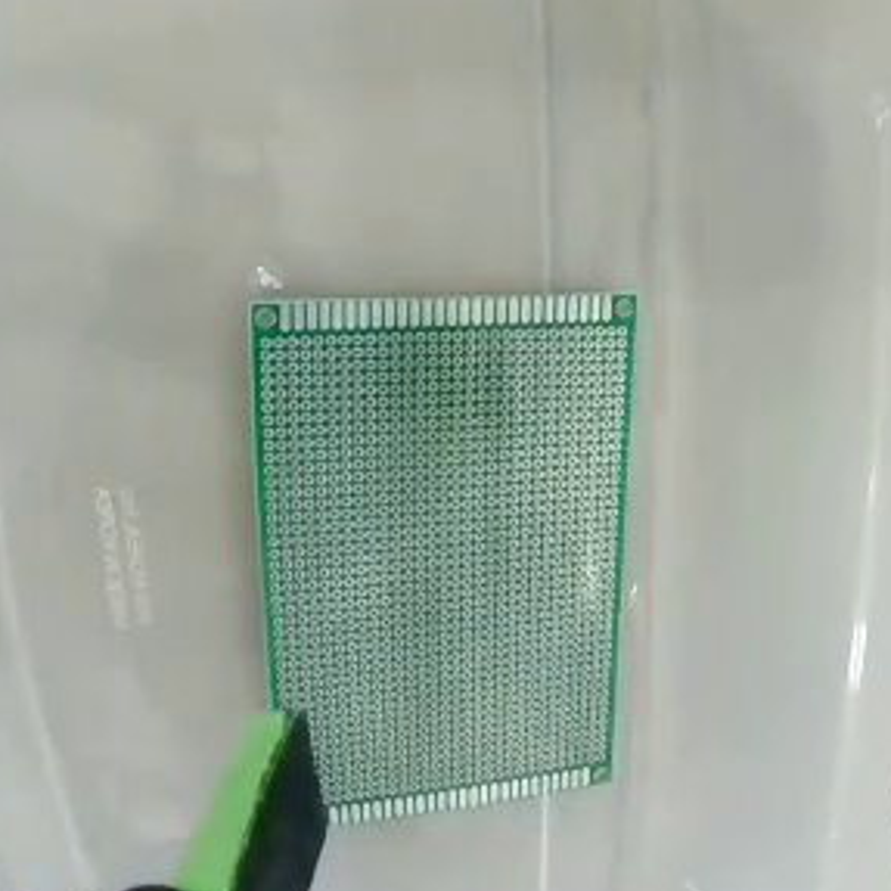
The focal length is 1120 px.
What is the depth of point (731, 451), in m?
0.258
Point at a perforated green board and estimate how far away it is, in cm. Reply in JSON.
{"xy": [448, 547], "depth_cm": 23.6}
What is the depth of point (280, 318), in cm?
21.2
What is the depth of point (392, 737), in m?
0.241
